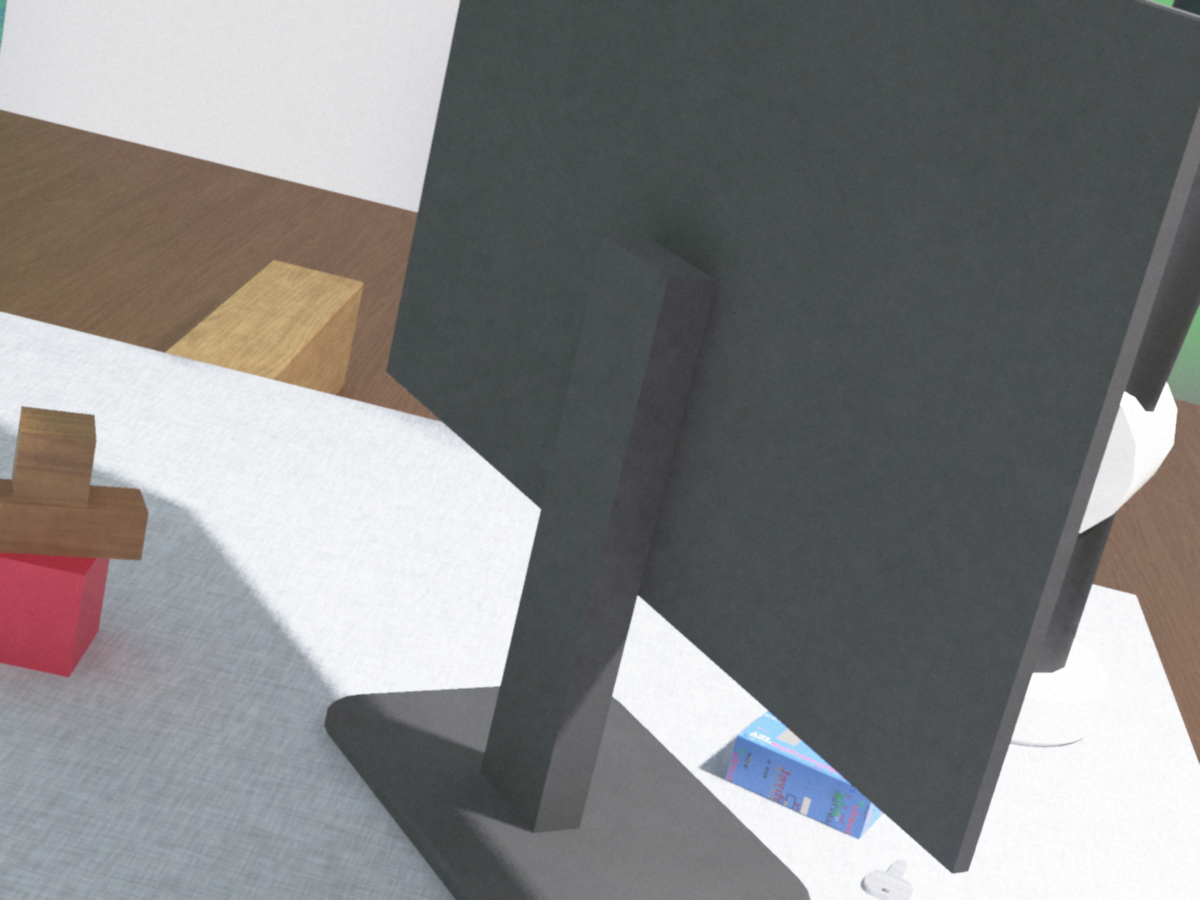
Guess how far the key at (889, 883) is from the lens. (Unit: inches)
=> 38.9 inches
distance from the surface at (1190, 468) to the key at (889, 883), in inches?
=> 152.4 inches
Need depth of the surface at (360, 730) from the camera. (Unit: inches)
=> 39.3 inches
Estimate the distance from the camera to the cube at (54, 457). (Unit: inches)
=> 38.6 inches
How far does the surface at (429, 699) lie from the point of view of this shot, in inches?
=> 41.1 inches
